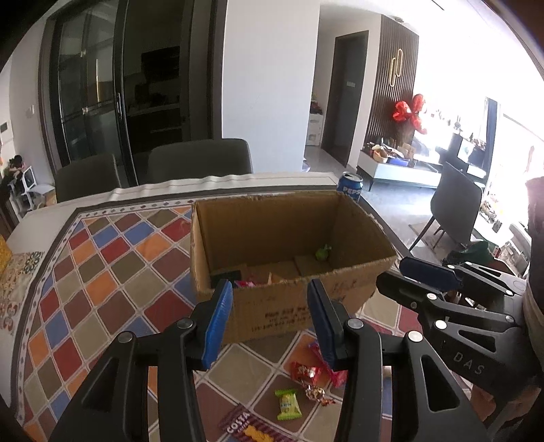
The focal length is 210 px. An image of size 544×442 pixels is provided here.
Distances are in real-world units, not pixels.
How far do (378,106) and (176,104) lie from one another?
2769 millimetres

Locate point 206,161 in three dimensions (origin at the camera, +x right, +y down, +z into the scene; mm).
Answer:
(-214, -238, 664)

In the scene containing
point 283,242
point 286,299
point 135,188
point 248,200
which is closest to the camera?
point 286,299

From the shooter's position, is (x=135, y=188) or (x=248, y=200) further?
(x=135, y=188)

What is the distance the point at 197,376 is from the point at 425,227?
1.692m

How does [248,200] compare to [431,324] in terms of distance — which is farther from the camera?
[248,200]

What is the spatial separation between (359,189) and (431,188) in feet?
10.600

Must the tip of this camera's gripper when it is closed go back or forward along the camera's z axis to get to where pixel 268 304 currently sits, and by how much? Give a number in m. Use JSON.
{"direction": "forward", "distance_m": 0.069}

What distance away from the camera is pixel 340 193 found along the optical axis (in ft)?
1.037

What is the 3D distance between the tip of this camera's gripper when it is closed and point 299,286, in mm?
67

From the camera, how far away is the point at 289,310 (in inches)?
8.74

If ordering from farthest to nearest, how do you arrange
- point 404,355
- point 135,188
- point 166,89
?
point 166,89, point 135,188, point 404,355

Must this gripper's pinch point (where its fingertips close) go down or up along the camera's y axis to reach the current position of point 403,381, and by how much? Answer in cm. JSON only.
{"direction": "down", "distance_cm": 1.7}

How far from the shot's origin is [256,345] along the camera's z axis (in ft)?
0.882

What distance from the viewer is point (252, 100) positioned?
114.5 centimetres

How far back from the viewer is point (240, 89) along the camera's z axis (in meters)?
1.077

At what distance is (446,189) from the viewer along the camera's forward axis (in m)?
0.974

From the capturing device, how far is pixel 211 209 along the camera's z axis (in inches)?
10.97

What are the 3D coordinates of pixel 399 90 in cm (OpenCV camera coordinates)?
(160.2, -172.9, 175.9)

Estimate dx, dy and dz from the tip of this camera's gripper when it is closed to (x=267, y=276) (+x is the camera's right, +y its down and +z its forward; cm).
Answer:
(-0.4, 4.4, 22.9)

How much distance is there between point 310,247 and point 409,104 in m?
2.821

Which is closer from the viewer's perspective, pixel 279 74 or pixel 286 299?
pixel 286 299

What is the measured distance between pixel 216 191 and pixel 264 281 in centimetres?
35.0

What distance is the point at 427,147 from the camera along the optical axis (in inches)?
90.79

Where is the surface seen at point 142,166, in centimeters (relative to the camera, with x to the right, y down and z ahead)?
(-171.4, -86.9, 235.1)

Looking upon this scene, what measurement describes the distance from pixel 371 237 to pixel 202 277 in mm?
226

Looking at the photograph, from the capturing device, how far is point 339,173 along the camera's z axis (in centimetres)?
261.0
